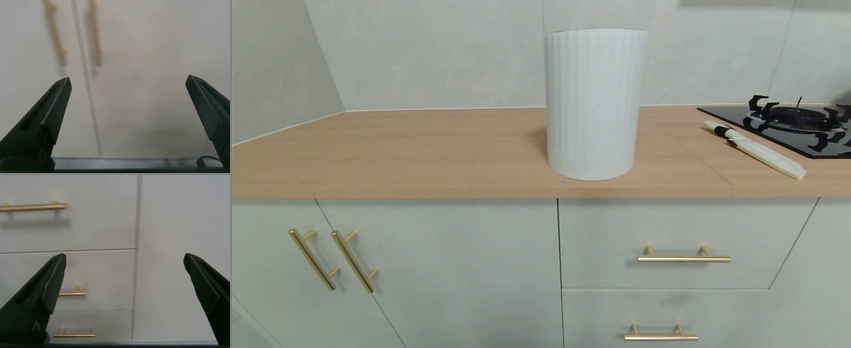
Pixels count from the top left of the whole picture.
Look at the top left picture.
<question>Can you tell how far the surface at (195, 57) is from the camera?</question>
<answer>34.1 cm from the camera.</answer>
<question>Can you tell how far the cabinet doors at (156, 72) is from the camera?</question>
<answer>Depth: 37.0 cm.</answer>
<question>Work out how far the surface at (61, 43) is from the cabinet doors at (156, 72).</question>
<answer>22.6 cm or so.</answer>
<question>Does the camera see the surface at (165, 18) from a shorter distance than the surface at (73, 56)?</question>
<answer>Yes</answer>
